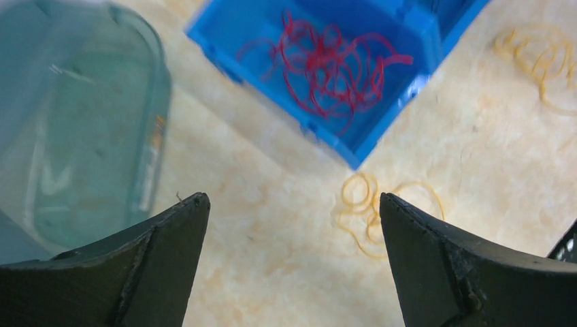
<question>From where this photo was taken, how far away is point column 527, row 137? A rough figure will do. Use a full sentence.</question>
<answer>From where the picture was taken, point column 527, row 137 is about 15 inches away.</answer>
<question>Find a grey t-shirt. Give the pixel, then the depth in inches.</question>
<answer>I can't spot any grey t-shirt.</answer>
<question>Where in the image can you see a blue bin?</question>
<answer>column 381, row 129</answer>
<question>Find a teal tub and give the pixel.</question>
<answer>column 88, row 123</answer>
